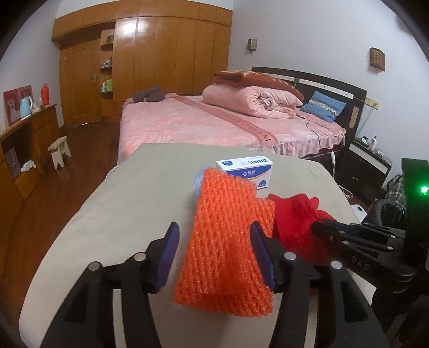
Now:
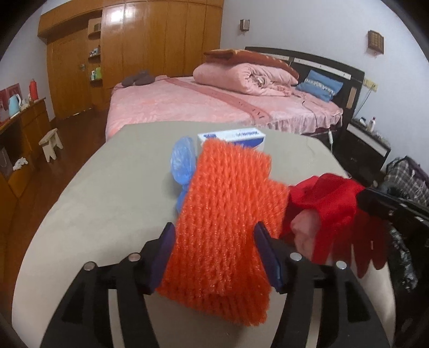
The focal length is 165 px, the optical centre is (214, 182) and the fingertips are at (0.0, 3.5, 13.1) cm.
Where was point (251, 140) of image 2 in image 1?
[261, 168]
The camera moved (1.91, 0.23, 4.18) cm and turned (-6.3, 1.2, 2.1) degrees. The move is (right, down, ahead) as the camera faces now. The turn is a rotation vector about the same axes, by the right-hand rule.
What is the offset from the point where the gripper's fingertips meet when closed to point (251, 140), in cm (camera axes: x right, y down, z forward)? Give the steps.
Match in image 1: (261, 168)
Lens distortion: small
With the camera's turn undone = (261, 168) rotated by (6.3, -1.2, -2.1) degrees = (257, 148)
Parallax in y = 148 - 140 = 8 px, too small to triangulate
Depth ≈ 23.8 cm
Right of the camera ≈ 5.5 cm
Down from the camera ≈ -6.2 cm
Offset = (right, down, depth) - fingertips = (5.5, -6.2, 23.8) - (0.0, 3.5, 13.1) = (5.5, -9.7, 10.7) cm
Would closing now pinch that exact spot? no
